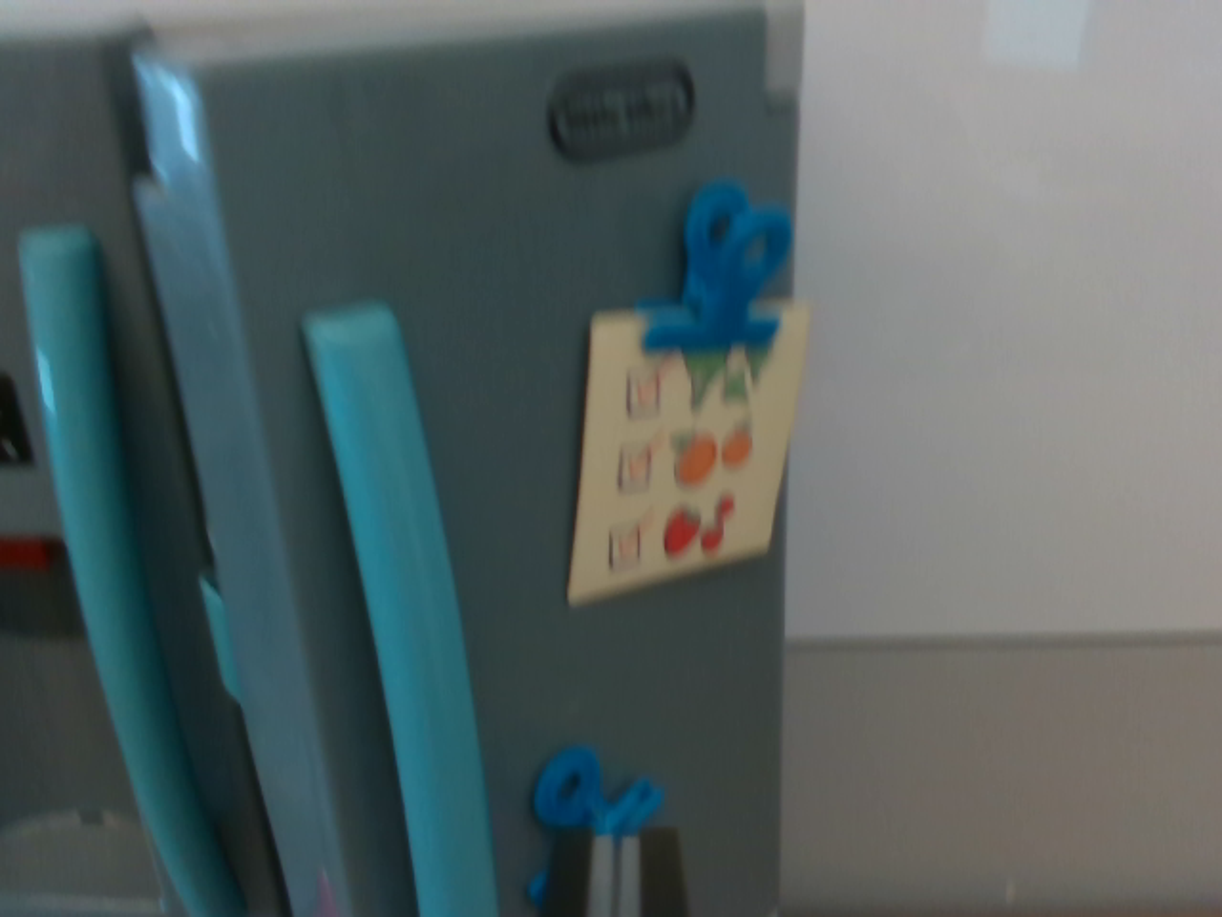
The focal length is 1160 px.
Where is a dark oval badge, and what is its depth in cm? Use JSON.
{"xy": [623, 109], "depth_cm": 27.5}
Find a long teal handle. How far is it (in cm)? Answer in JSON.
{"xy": [401, 631], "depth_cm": 24.6}
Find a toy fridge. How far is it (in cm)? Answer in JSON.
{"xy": [478, 249], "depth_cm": 25.9}
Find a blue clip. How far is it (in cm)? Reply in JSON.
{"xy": [724, 268], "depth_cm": 30.0}
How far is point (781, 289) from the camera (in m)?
0.325
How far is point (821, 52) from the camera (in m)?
0.546
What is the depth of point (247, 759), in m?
0.366
